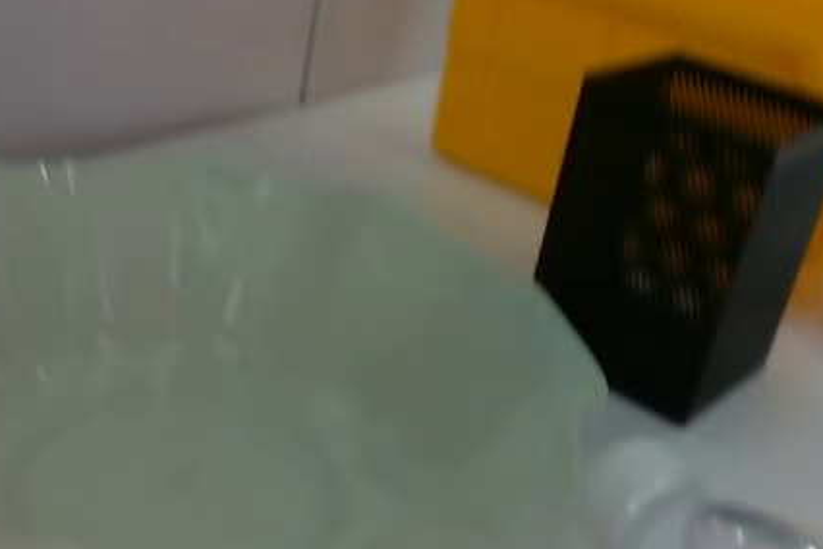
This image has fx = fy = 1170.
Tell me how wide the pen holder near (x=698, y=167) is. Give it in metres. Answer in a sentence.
The span of the pen holder near (x=698, y=167) from edge to edge is 0.094 m.
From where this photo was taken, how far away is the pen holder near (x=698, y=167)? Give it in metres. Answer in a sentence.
Seen from the camera, the pen holder near (x=698, y=167) lies at a depth of 0.380 m.
